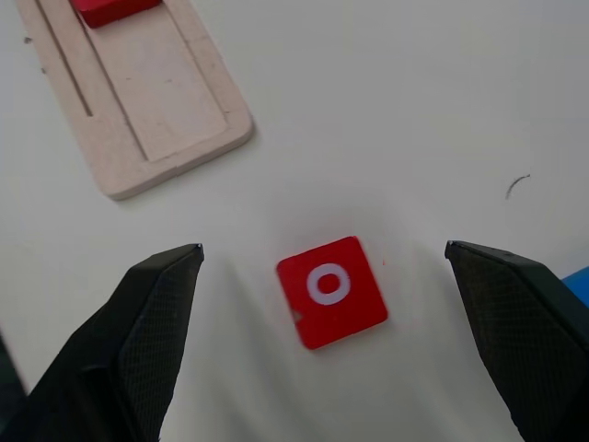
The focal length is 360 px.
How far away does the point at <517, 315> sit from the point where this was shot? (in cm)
Depth: 7.2 centimetres.
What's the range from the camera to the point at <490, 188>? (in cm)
14.6 centimetres or so.
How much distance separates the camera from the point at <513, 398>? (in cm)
Maybe 7.3 centimetres.
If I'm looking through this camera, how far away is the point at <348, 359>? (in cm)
About 12.6 centimetres.
